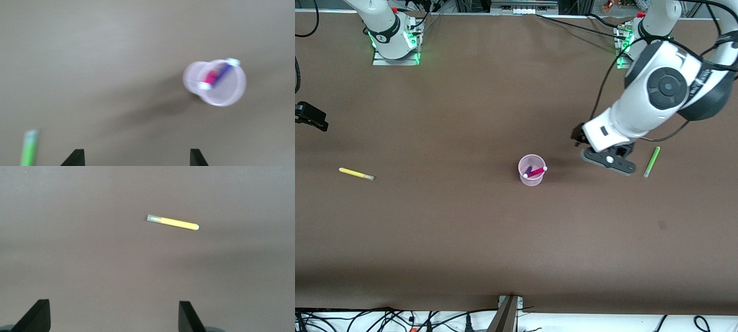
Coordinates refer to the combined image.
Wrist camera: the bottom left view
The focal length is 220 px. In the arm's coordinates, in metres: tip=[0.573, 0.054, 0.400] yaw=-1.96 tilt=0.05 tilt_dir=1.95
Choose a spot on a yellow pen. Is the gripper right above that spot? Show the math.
Yellow pen: at (172, 222)
Going straight down, the gripper lands at: (130, 226)
Offset right in the picture ≈ 0.106 m
Offset up in the picture ≈ 0.010 m
Picture right, in the arm's axes = (cos(yaw), sin(yaw)) = (cos(-1.96), sin(-1.96)) = (-0.379, -0.925)
Picture up, in the arm's axes = (-sin(yaw), cos(yaw)) = (0.925, -0.379)
Move = offset right * picture right + offset up * picture up = 0.106 * (-0.379, -0.925) + 0.010 * (0.925, -0.379) = (-0.031, -0.102) m
Goal = tip + move = (0.573, 0.054) + (-0.031, -0.102) = (0.542, -0.048) m
Distance to move = sqrt((-0.031)^2 + (-0.102)^2) = 0.107 m
Lined up (within 0.02 m)? 0.107 >= 0.02, so no
